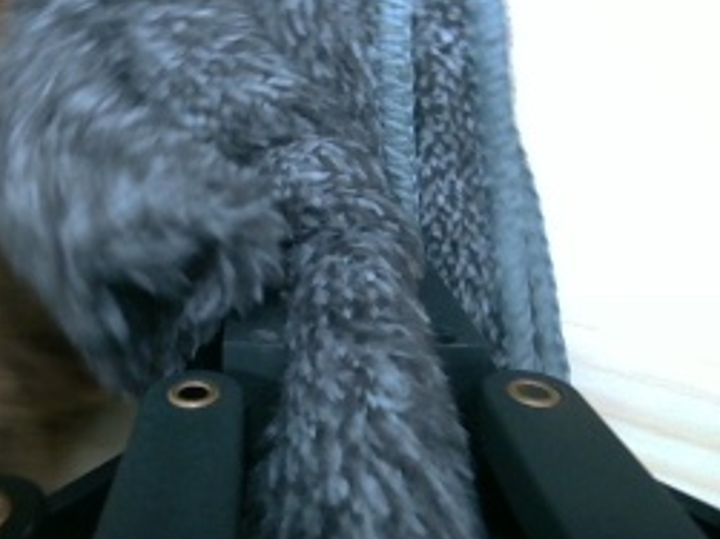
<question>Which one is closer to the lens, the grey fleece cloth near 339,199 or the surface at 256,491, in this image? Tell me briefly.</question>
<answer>The surface at 256,491, by the look of it.</answer>
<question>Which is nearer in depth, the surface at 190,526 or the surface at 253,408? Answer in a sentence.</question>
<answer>The surface at 190,526 is the nearer one.</answer>
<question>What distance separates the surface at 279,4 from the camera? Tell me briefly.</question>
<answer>13.6cm, roughly.</answer>
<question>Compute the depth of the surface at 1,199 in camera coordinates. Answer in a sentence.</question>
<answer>I'd say 9.2cm.</answer>
